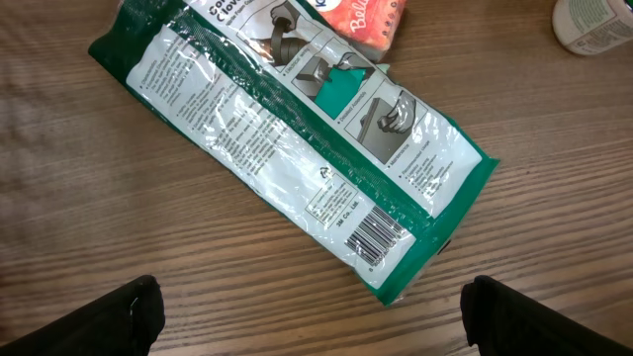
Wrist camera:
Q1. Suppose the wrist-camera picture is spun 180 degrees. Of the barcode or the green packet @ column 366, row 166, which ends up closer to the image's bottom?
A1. the green packet

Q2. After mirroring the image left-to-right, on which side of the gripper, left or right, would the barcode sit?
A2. left

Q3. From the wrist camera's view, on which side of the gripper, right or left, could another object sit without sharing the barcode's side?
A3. left

